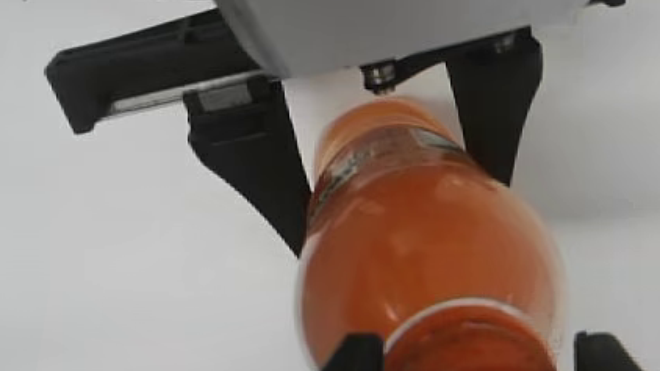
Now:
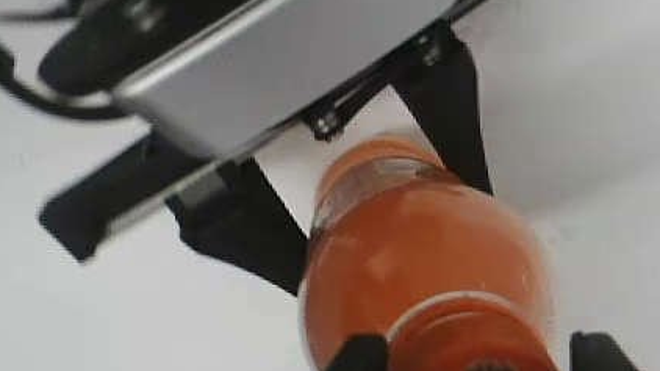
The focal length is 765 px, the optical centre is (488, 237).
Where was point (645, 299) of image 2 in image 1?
hidden
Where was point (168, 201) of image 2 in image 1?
[185, 96]
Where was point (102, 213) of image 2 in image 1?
[113, 89]
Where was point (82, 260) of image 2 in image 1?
[76, 126]
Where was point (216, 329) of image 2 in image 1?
[165, 234]
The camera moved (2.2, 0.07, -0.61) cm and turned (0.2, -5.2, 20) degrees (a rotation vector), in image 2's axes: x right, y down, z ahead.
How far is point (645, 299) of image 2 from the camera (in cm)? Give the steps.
Match in image 1: hidden, so can't triangulate
Estimated depth ≈ 38.0 cm
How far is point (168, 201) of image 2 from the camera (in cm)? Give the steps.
Match in image 1: (185, 96)
Lens distortion: small
Without the rotation = (185, 96) rotated by (-0.2, 5.2, -20) degrees = (234, 200)
Disparity in x = 234 - 168 = 66 px
Pixels from centre = 234 - 488 = -254 px
Depth = (focal length * move right - pixels from centre * move ahead) / disparity = (765 * 2.2 - (-254) * (-0.61)) / 66 = (1683 - 154.94) / 66 = 1528.06 / 66 = 23.2 cm
